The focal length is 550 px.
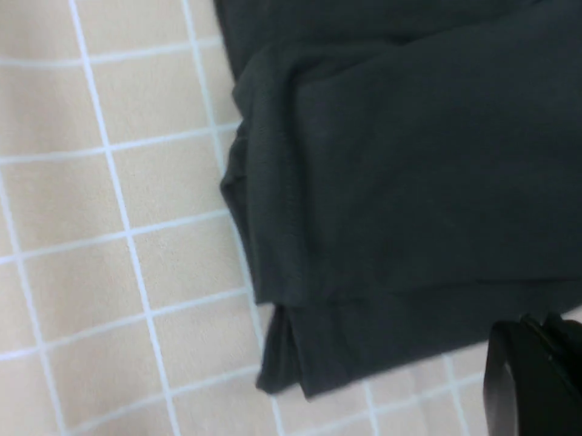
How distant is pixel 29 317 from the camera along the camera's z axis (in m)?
0.249

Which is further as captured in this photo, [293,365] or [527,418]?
[293,365]

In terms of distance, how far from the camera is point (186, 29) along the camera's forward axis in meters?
0.264

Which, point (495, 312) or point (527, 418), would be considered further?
point (495, 312)

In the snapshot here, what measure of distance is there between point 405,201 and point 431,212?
0.014m

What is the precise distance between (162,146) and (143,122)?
0.013m

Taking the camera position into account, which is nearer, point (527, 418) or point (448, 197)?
point (527, 418)

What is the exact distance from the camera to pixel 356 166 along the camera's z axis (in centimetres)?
25.4

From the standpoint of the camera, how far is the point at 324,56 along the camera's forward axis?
9.63 inches

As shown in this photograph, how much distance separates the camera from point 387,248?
24.9 centimetres

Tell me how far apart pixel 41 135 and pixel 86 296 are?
0.074m

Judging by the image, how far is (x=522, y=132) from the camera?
0.863 ft

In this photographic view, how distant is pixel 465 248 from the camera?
260mm

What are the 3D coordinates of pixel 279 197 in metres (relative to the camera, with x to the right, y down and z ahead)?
(-0.005, -0.009, 0.239)

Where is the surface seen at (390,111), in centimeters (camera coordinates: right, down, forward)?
(4.6, -4.9, 25.0)

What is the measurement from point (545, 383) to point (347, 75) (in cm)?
18.3

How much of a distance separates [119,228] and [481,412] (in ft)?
0.702

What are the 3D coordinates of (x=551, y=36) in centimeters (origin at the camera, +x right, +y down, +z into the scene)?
(13.2, -9.2, 27.2)

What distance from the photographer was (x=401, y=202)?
10.14 inches

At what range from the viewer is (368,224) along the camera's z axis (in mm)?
251
